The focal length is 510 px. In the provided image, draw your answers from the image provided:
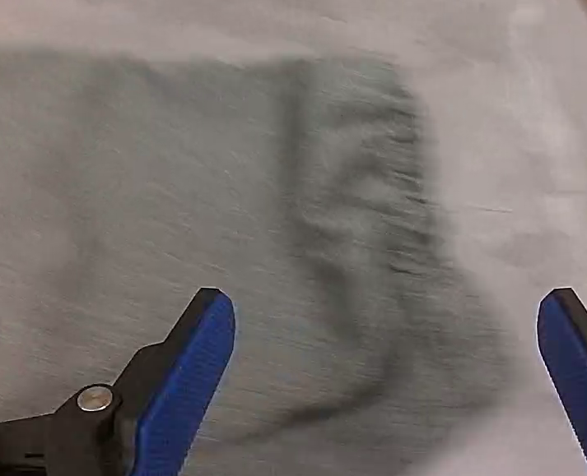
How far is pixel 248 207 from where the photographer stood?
0.775 ft

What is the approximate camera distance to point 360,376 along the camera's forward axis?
205mm

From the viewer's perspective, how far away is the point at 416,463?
0.189 meters

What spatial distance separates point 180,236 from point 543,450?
0.615 ft

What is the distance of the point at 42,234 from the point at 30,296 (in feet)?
0.098

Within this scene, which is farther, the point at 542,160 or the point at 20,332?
the point at 542,160

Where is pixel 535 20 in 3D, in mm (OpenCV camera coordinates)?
(194, -176, 352)

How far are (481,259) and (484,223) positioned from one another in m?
0.022

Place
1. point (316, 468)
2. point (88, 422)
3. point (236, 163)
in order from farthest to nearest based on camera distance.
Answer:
point (236, 163)
point (316, 468)
point (88, 422)

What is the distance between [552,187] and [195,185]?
0.198 metres

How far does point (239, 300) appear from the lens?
215 millimetres

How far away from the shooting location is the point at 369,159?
0.849ft

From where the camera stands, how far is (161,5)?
0.294 metres

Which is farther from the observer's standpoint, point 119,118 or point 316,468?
point 119,118

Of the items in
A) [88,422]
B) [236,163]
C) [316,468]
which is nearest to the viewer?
[88,422]

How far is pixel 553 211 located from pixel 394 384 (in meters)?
0.139

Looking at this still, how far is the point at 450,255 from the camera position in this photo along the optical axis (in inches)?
9.35

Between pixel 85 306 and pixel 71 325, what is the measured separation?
1.0 cm

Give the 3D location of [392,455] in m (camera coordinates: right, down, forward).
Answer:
(0.036, 0.089, 0.189)

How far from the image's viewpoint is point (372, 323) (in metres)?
0.217

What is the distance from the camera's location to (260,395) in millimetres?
196

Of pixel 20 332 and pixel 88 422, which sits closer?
pixel 88 422

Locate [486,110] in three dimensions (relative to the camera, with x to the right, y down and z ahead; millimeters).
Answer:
(118, -78, 290)
